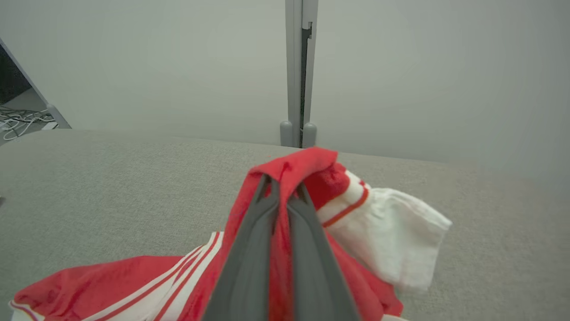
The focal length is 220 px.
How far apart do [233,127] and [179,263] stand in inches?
21.57

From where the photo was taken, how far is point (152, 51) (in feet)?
1.94

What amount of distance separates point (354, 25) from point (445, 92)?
26.2 centimetres

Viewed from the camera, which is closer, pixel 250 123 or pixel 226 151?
pixel 226 151

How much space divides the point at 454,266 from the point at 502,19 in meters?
0.47

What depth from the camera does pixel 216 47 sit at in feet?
1.80

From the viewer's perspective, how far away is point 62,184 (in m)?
0.32

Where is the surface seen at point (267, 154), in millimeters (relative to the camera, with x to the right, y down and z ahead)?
(-28, -5, 368)

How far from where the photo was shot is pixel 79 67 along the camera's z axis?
685mm

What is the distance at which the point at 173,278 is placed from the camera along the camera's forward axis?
17.9 cm

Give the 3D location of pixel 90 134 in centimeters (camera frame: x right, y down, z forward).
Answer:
(-40.5, -4.8, 44.5)

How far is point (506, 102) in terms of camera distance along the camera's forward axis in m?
0.47

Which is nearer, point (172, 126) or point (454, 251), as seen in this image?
point (454, 251)

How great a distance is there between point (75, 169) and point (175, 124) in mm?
427

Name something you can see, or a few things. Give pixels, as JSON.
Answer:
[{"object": "jersey", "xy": [391, 232]}]

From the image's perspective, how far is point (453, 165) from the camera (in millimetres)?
345

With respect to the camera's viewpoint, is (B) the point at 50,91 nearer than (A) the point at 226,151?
No

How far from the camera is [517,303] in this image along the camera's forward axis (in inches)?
7.46
